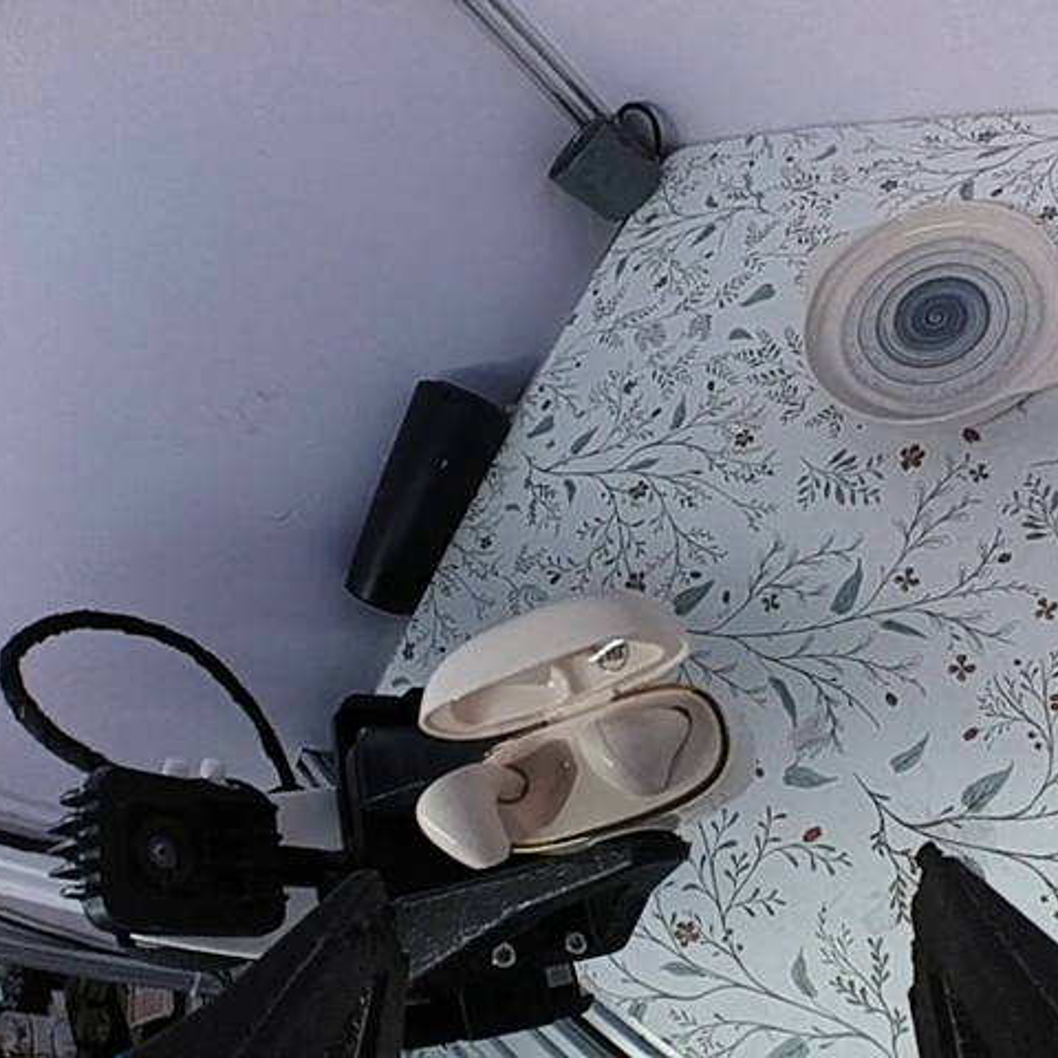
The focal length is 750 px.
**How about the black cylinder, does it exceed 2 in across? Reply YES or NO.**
YES

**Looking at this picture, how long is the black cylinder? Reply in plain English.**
Roughly 8.4 in at its longest.

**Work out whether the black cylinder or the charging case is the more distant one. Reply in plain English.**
The black cylinder lies farther out.

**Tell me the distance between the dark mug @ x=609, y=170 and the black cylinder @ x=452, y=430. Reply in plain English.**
12.4 in or so.

